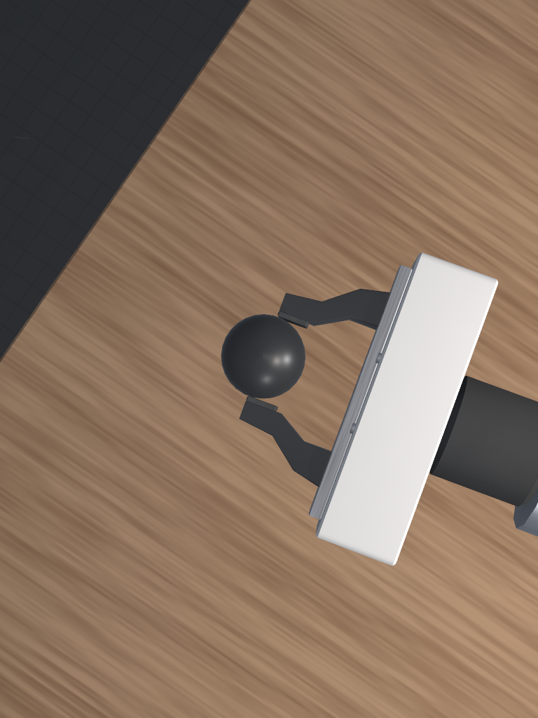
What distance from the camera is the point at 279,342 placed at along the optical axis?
0.525m

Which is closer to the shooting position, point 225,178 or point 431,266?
point 431,266

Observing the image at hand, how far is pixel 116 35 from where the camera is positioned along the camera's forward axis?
158.3cm

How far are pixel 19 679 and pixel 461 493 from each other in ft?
1.129

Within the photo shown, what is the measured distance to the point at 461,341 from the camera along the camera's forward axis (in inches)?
20.24

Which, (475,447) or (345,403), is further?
(345,403)

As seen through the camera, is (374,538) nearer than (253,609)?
Yes

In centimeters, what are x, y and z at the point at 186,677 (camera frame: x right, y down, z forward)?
(-5.9, 22.8, 82.3)

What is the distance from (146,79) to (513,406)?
1.171 meters

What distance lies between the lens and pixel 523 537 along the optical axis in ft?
2.716

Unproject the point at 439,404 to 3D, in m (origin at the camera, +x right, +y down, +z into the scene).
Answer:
(0.076, 0.021, 0.513)

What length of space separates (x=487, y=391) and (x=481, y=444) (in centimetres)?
2.6

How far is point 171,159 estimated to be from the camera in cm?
84.0

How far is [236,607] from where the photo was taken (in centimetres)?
82.5

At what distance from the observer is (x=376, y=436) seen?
51.4 cm

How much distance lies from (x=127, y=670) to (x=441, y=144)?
443mm

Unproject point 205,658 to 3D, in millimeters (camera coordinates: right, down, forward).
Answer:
(-45, 215, 824)

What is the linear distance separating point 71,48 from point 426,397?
1207 mm

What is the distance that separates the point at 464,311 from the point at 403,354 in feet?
0.109

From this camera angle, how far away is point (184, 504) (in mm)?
829

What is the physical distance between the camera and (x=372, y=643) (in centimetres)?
82.4
